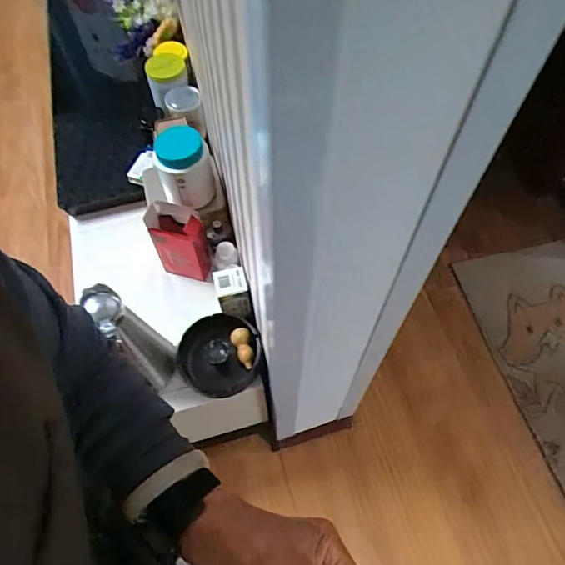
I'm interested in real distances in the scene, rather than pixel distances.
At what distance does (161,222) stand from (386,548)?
3.220ft

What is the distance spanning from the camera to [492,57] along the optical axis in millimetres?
353

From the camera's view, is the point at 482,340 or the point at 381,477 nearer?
the point at 381,477

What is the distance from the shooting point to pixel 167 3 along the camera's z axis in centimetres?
126.0

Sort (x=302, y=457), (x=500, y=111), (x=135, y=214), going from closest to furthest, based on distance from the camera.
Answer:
(x=500, y=111) → (x=135, y=214) → (x=302, y=457)

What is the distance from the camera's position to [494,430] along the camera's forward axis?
4.667ft

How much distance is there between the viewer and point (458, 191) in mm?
499

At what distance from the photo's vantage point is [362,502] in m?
1.281

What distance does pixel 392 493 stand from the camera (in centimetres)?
130.3

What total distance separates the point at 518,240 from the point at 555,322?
32.0 cm

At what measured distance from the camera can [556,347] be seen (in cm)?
156.8

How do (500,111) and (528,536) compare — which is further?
(528,536)

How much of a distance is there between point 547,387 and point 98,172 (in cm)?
143.8

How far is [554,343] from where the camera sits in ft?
5.175

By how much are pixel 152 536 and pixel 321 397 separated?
92.8cm

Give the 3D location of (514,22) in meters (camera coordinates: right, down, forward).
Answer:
(0.159, -0.177, 0.330)

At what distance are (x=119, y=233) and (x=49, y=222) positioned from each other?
560 millimetres

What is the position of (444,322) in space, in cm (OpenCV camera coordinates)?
(52.7, 12.9, 156.8)

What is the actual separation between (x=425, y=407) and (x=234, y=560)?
1.151 m

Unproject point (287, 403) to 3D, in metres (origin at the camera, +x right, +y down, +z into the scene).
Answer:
(0.014, 0.313, 1.246)

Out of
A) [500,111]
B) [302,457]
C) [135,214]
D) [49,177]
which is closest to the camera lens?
[500,111]

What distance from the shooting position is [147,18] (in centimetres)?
124.8

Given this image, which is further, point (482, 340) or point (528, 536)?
point (482, 340)
